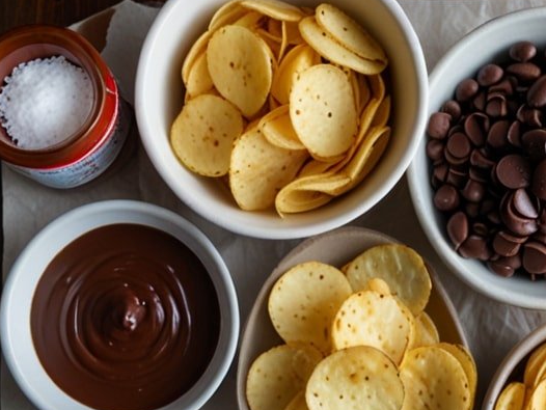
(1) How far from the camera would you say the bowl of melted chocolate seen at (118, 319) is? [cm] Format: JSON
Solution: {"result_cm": 72.1}
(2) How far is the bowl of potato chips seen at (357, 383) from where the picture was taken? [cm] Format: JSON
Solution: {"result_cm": 70.4}
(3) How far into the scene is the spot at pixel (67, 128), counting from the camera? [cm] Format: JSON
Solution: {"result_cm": 69.6}
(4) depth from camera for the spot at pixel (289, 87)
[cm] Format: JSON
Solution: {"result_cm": 69.8}
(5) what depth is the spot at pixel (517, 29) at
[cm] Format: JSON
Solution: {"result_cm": 71.3}
